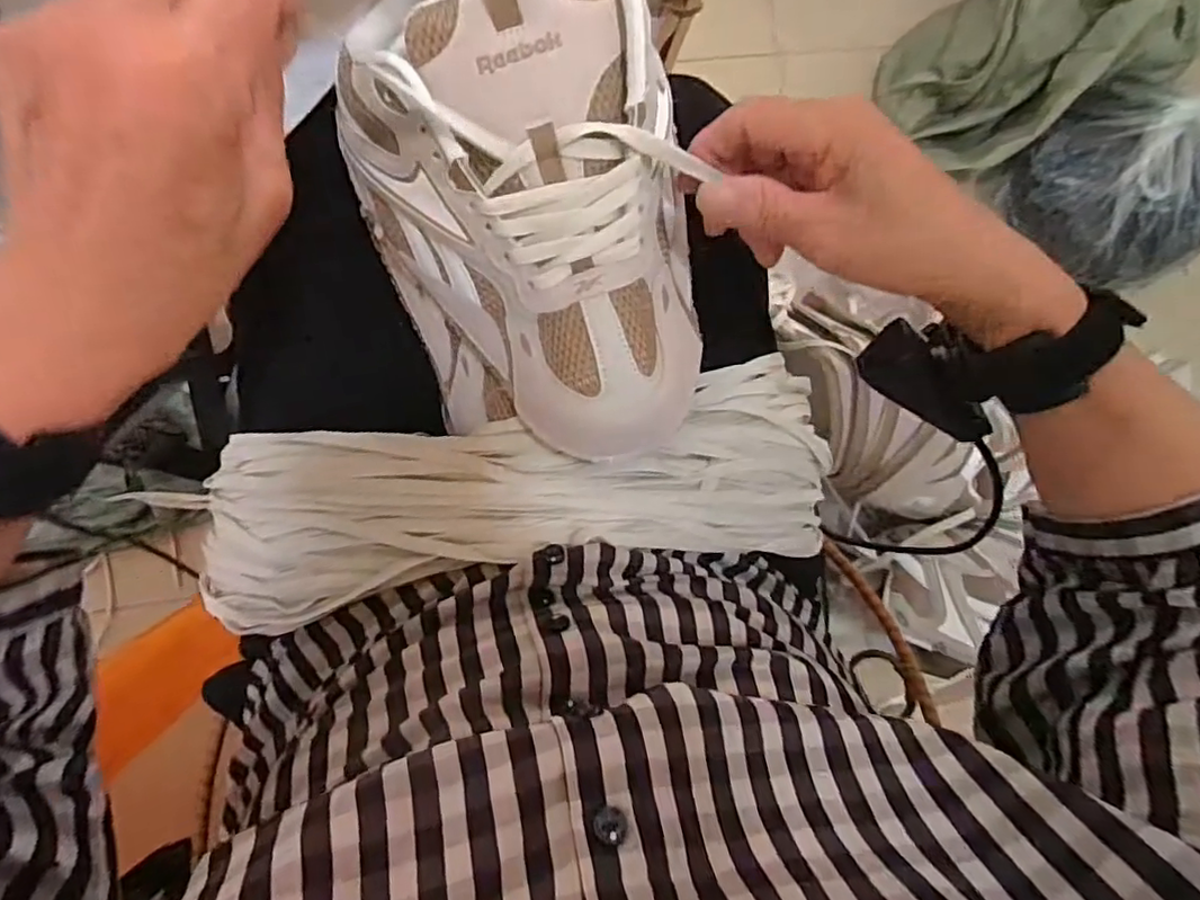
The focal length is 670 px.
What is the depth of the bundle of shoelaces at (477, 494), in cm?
38.5
